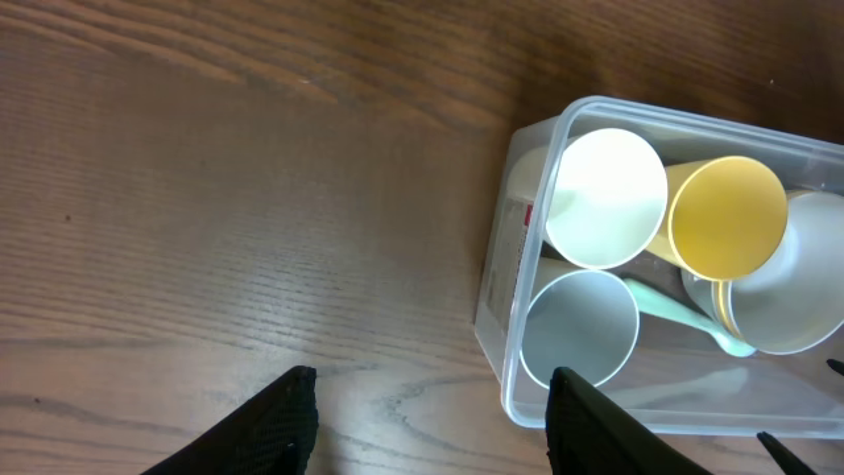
Input: Is the white cup at (582,327) right of the gripper or left of it? Reply in plain English.
Output: Going by the photo, right.
Input: I need to know whether the yellow cup at (722,230) is less than 4.4 inches from the hand's fingertips. (yes/no)
Output: no
Input: After going 10 inches forward, am I still short of the white cup at (582,327)? (yes/no)
Output: no
